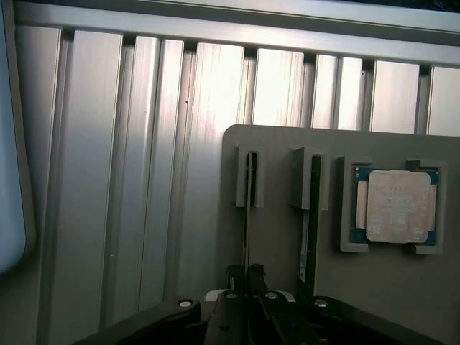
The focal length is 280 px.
teleop here, will the square silver processor fit between the pads at 2.4 in open? Return a boolean. True
What depth does the camera see the square silver processor at, in inches? About 6.6 in.
